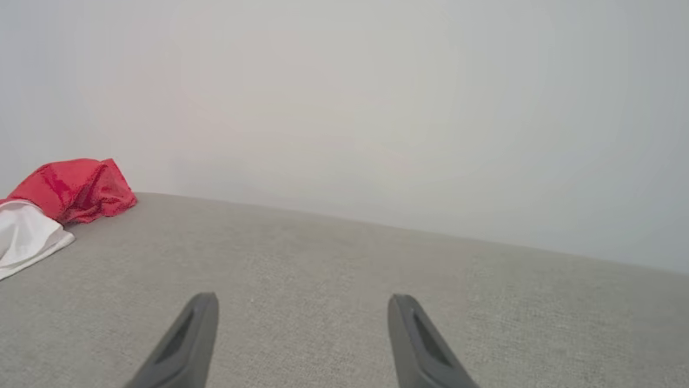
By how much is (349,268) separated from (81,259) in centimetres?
28.0

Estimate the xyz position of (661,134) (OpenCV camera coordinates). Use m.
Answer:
(0.328, -0.060, 0.484)

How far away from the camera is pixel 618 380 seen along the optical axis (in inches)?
10.34

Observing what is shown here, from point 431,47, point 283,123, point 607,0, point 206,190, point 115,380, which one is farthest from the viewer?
point 206,190

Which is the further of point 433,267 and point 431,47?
point 431,47

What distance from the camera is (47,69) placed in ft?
2.635

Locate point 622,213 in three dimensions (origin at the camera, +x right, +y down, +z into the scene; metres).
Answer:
(0.319, 0.024, 0.528)

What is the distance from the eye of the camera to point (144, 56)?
2.282 ft

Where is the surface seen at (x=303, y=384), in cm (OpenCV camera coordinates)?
(-2.5, 12.0, 26.2)

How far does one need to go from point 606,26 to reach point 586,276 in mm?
259

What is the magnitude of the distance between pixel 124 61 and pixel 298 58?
1.093ft

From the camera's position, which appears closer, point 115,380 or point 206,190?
point 115,380

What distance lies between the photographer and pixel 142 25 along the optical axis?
66.8 centimetres

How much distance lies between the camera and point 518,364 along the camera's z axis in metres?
0.275

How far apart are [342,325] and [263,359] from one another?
0.062 meters

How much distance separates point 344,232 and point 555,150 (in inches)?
10.58

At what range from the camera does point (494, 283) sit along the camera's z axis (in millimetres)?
356

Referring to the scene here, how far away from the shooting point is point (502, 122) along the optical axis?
0.537 metres

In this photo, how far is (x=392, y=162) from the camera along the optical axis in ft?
2.000

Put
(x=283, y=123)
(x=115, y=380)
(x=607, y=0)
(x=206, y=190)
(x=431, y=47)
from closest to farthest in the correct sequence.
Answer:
(x=115, y=380) → (x=607, y=0) → (x=431, y=47) → (x=283, y=123) → (x=206, y=190)

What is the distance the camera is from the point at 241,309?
1.082ft

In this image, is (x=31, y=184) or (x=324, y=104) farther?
(x=324, y=104)

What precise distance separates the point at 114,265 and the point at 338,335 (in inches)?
9.70
